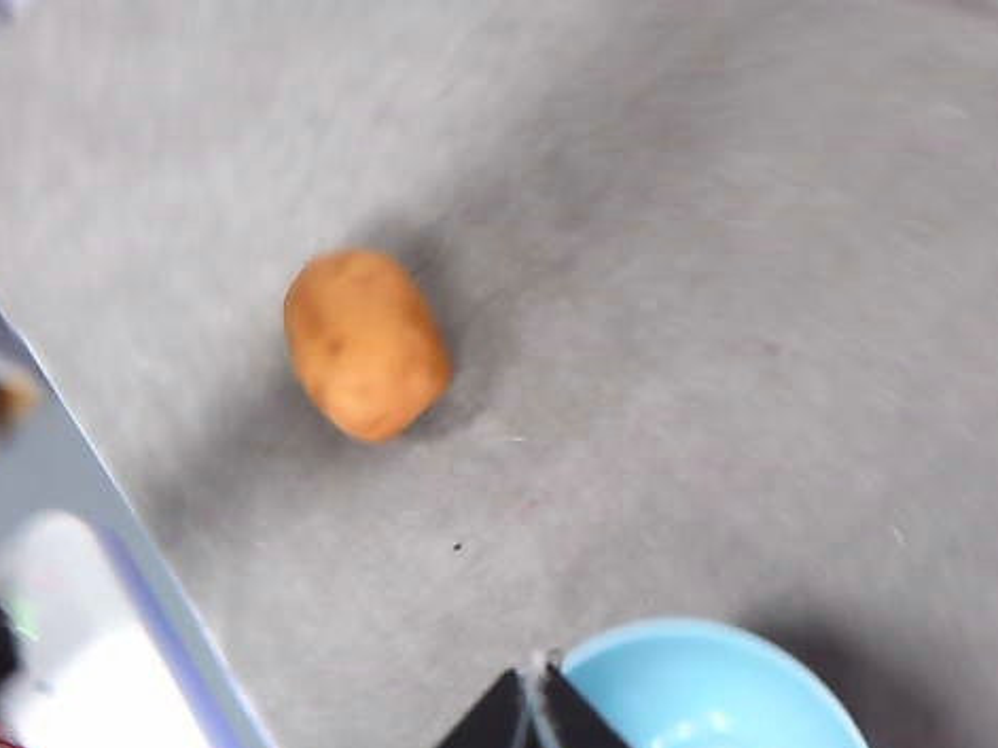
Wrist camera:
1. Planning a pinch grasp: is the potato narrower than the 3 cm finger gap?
no
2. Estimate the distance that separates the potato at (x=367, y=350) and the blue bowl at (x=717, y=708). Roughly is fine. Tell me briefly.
Best guess: 19 cm.
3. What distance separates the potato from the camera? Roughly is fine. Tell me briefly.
38 cm or so.
